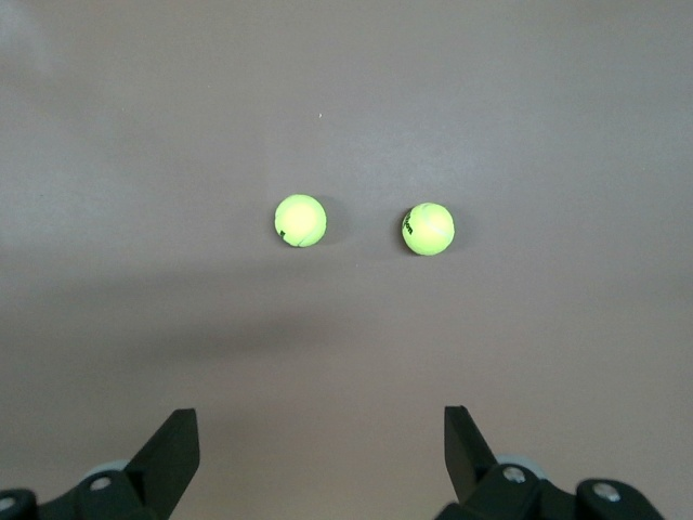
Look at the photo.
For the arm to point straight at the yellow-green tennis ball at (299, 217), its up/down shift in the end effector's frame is 2.9 in up.
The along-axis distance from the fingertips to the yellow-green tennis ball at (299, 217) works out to 14.5 in.
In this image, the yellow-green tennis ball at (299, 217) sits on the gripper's left.
